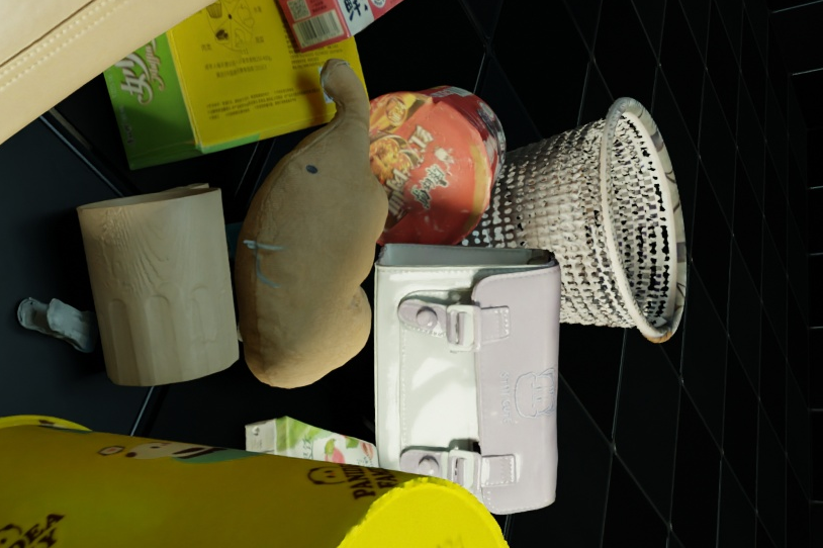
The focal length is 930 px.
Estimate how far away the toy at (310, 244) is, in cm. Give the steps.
Edges: (335, 59), (289, 389)
True span ≈ 22.7 cm
Span in the image = √((335 - 289)² + (389 - 59)²) = 333 px
Distance from the camera = focal length × true span / span in the image = 930 × 22.7 / 333 = 63.4 cm
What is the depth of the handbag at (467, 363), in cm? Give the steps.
Edges: (489, 247), (489, 511)
True span ≈ 20.8 cm
Span in the image = 511 - 247 = 264 px
Distance from the camera = focal length × true span / span in the image = 930 × 20.8 / 264 = 73.3 cm
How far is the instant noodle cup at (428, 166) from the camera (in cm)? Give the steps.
Edges: (439, 86), (439, 245)
True span ≈ 13.6 cm
Span in the image = 245 - 86 = 159 px
Distance from the camera = focal length × true span / span in the image = 930 × 13.6 / 159 = 79.5 cm
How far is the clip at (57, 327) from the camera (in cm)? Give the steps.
Edges: (18, 305), (98, 339)
True span ≈ 5.0 cm
Span in the image = √((98 - 18)² + (339 - 305)²) = 87 px
Distance from the camera = focal length × true span / span in the image = 930 × 5.0 / 87 = 53.4 cm
